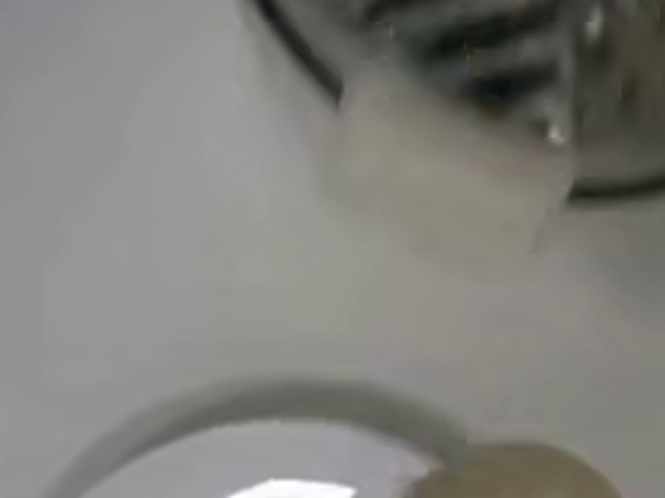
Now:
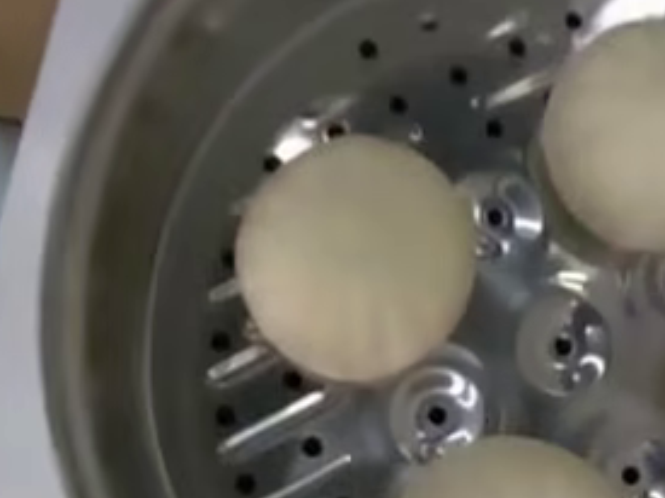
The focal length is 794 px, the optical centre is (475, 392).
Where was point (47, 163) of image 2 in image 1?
out of view
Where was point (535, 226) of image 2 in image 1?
out of view
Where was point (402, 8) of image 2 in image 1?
out of view
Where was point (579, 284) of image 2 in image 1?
out of view
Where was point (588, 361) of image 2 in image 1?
out of view
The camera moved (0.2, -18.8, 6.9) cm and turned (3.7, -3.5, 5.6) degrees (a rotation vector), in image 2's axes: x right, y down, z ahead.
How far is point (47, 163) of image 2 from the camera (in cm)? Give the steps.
Match in image 1: out of view, so can't triangulate
Depth by eye ≈ 40.4 cm
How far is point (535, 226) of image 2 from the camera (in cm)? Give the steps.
Match in image 1: out of view, so can't triangulate
Depth by eye ≈ 28.0 cm
